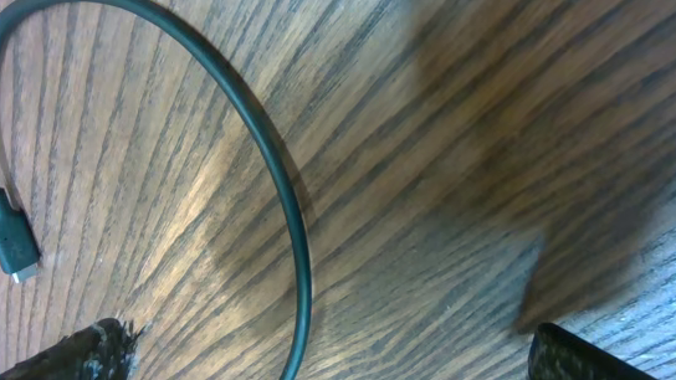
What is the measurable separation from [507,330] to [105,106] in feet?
0.422

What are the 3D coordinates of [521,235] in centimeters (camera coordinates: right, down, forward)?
(4.2, 1.0, 9.2)

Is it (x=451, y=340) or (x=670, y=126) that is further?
(x=451, y=340)

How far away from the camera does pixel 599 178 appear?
81mm

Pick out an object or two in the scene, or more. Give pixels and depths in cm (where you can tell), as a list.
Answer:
- cable (280, 190)
- plug (10, 241): 15.3 cm

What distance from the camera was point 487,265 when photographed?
98 mm

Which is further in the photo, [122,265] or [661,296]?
[122,265]

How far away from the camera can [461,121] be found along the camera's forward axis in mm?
85

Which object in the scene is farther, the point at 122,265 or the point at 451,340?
the point at 122,265

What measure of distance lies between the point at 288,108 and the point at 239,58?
0.017m

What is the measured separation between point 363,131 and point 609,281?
2.55 inches

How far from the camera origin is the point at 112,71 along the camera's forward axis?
11.0 centimetres

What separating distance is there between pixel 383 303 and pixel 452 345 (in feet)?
0.075

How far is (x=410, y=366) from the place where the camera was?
0.122 metres

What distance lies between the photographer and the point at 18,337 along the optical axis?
0.207m

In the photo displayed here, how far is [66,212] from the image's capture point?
146 millimetres

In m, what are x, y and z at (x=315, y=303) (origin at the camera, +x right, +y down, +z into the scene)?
(-0.007, 0.035, 0.123)

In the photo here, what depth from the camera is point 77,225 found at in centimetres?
14.7
